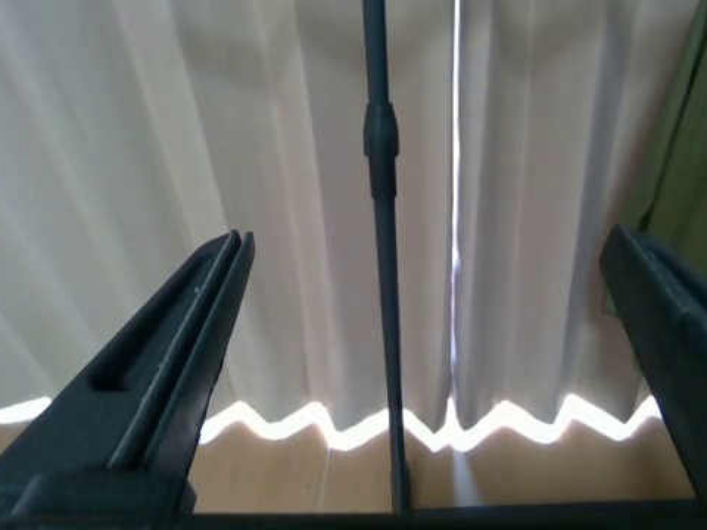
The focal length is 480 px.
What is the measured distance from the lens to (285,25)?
2.159ft

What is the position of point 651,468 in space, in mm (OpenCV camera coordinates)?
(632, 433, 965)

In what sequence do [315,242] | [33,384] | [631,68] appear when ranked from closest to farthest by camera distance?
[631,68], [315,242], [33,384]

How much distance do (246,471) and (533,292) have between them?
698 mm

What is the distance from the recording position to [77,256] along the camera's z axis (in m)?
0.948

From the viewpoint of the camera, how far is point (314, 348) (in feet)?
3.377

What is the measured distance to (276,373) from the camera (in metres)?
1.079

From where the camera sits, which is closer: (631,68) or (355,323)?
(631,68)

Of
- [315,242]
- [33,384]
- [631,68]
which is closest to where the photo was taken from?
[631,68]

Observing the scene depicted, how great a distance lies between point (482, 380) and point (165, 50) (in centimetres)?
85.4

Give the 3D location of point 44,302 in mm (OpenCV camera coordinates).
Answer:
(-629, 77, 1031)

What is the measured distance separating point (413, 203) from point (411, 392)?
18.32 inches

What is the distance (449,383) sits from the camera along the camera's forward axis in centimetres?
105.0

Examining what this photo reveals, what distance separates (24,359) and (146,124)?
0.707 meters

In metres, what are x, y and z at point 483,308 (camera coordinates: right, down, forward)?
(0.256, 0.085, 0.927)

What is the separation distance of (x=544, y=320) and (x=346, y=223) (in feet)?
1.445

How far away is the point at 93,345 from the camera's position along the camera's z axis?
109.0cm

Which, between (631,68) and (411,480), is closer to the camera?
(631,68)

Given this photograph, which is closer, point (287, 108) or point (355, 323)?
point (287, 108)

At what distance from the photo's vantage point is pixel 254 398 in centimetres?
113.3

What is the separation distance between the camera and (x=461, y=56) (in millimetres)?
665

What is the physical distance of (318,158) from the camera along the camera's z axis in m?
0.758

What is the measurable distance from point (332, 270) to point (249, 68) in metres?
0.359
